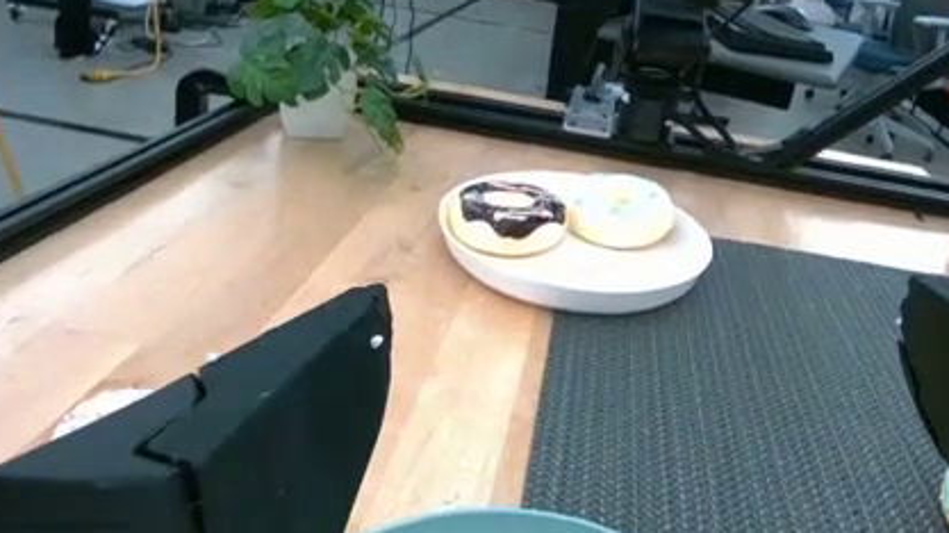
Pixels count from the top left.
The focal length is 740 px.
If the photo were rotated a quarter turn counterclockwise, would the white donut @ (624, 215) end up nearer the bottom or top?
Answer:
top
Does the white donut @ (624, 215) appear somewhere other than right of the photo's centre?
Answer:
no
